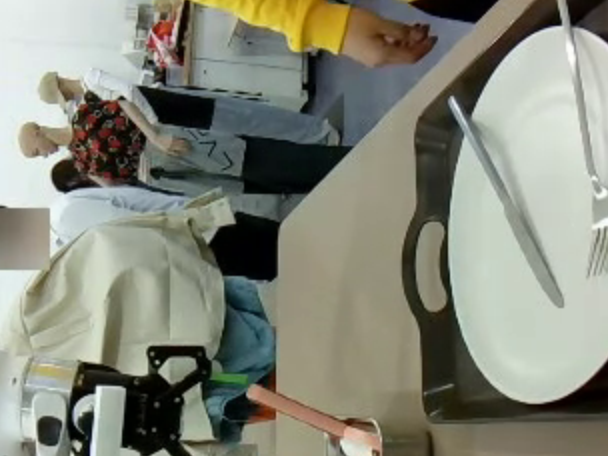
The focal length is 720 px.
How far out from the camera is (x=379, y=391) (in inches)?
32.17

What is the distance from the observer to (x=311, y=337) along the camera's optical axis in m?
1.112

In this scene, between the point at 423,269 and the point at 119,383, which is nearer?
the point at 119,383

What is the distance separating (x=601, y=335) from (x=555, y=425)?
0.101m

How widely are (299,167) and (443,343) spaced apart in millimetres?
2811

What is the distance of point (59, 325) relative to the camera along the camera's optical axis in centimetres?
172.2

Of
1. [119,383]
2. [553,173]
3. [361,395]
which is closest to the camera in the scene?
[553,173]

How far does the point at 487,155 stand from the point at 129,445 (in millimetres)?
417

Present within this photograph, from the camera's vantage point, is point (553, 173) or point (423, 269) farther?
point (423, 269)

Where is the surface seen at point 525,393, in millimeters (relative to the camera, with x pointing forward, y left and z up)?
(472, -152, -111)

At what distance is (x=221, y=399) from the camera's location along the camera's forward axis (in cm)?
172.4

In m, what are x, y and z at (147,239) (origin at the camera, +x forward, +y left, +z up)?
(1.817, 0.399, -0.024)

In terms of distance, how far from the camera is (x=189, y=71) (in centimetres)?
436.5

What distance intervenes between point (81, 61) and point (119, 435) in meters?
4.840

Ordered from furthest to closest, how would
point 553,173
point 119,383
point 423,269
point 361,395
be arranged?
point 361,395 → point 423,269 → point 119,383 → point 553,173

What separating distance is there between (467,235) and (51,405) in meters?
0.403

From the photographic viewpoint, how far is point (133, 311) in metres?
1.744

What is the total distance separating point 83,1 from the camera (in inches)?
186.36

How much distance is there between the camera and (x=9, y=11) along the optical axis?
15.442ft

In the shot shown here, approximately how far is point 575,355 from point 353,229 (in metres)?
0.536

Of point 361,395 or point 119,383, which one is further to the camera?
point 361,395

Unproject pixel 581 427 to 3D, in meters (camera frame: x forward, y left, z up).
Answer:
(0.448, -0.186, -0.130)

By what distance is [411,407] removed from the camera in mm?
723
